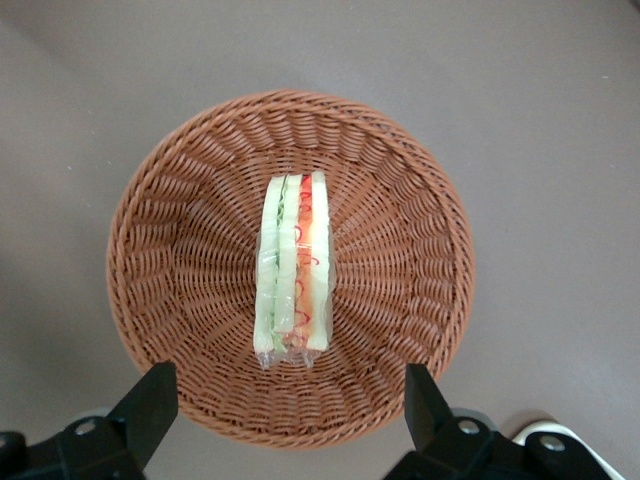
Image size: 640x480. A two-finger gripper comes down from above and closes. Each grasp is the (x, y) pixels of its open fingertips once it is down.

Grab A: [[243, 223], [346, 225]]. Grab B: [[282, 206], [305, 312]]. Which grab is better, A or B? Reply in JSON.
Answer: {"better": "A", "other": "finger_hits_object"}

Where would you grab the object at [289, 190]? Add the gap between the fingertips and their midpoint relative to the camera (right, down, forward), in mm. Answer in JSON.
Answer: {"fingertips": [[240, 263], [346, 261]], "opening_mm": 75, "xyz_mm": [-20, 12, 274]}

